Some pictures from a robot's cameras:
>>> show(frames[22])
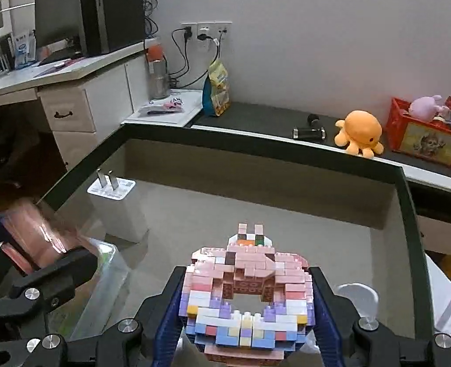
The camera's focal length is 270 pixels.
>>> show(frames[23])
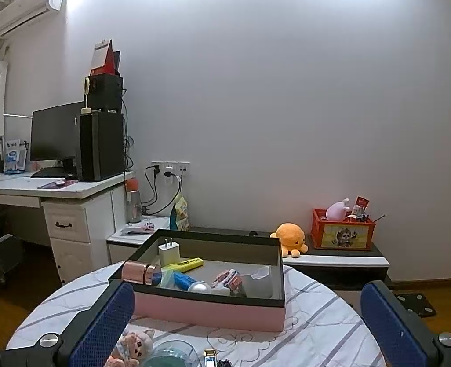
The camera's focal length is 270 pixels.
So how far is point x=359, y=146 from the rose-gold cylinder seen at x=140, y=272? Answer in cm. 139.2 cm.
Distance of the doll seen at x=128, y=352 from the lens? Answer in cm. 26.1 cm.
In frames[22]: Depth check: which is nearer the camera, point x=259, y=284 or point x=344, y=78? Point x=259, y=284.
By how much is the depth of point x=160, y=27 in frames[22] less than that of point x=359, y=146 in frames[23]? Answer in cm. 26.5 cm.
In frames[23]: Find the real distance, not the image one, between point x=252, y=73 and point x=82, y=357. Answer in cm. 152.6 cm.
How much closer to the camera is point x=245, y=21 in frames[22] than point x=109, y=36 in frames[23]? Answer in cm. 50.3 cm.
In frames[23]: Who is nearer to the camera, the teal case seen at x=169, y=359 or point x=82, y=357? Point x=82, y=357.
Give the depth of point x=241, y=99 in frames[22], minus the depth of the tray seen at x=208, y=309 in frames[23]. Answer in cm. 88.0 cm.
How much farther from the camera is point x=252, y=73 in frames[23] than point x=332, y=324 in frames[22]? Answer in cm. 135.1 cm.
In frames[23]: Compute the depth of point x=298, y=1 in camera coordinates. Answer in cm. 129.5 cm.
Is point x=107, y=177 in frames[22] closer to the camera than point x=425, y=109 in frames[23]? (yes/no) Yes.
